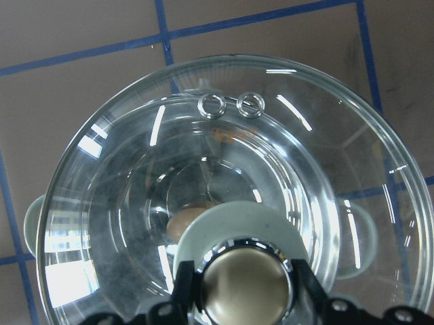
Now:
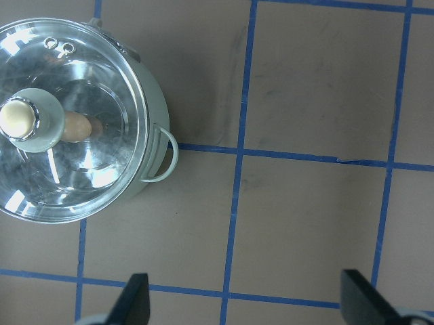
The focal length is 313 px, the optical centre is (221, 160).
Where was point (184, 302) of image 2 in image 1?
out of view
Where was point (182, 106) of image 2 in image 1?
hidden
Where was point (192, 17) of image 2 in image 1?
[289, 41]
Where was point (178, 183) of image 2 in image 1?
hidden
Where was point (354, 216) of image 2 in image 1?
out of view
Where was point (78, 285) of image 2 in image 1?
out of view
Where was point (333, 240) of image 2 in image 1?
out of view
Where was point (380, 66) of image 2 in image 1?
out of view
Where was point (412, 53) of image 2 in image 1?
out of view
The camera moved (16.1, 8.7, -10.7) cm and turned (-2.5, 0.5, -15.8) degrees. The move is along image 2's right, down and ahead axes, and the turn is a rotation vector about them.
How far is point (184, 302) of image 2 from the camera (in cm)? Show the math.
Match in image 1: out of view, so can't triangulate
Estimated depth ≈ 51.7 cm
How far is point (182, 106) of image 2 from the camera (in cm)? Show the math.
Match in image 1: hidden, so can't triangulate
Estimated depth ≈ 49.1 cm
